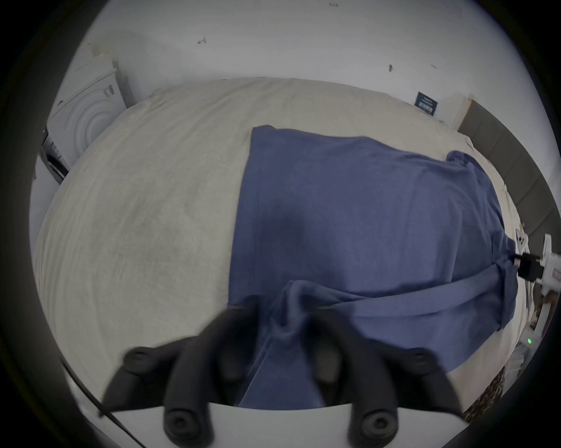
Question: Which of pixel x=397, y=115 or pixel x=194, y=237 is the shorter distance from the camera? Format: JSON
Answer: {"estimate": "pixel x=194, y=237"}

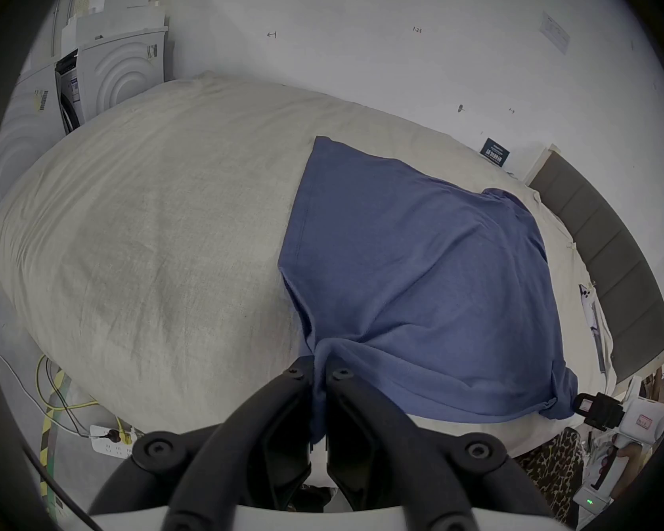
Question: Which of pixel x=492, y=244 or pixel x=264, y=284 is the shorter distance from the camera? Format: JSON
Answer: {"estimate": "pixel x=264, y=284"}

